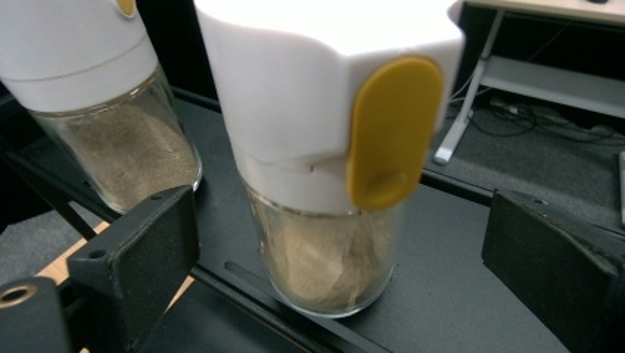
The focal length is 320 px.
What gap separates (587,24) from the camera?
169.2 centimetres

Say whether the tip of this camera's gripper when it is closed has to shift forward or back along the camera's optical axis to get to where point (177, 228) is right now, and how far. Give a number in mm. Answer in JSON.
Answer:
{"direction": "back", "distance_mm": 30}

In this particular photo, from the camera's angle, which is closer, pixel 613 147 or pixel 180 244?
pixel 180 244

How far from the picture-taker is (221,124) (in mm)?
251

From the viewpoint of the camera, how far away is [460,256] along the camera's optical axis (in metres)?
0.16

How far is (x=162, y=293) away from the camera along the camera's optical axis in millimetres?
76

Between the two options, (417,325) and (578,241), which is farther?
(417,325)

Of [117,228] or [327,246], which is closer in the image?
[117,228]

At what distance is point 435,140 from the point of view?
77.59 inches

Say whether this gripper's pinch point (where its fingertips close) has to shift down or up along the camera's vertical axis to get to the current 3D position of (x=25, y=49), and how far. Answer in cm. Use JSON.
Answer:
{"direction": "up", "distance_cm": 5.4}

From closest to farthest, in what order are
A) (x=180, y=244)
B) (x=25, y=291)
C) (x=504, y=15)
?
(x=25, y=291) → (x=180, y=244) → (x=504, y=15)

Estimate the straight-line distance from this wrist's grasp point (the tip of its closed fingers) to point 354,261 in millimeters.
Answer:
25

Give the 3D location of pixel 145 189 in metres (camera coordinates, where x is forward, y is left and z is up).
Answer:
(0.168, 0.088, -0.007)

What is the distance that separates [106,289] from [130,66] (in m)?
0.12

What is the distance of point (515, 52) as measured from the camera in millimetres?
1937

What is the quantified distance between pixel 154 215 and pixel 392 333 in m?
0.11

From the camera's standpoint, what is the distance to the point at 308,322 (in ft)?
0.46

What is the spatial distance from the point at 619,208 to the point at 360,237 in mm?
2103

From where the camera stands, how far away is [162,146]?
6.46 inches

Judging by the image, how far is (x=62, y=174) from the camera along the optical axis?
8.51 inches

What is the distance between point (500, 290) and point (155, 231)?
15.2 centimetres

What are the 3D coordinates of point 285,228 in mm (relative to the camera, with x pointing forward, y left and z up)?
(108, 9, -18)

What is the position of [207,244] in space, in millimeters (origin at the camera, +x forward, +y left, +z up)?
(172, 57, -37)

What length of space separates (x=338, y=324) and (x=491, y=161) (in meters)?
1.99

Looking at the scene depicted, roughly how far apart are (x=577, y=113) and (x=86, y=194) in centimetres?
267.6

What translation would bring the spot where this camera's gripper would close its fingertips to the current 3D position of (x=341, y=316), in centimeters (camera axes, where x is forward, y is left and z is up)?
(2.8, -0.4, -5.5)

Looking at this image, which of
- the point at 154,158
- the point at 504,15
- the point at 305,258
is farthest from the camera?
the point at 504,15
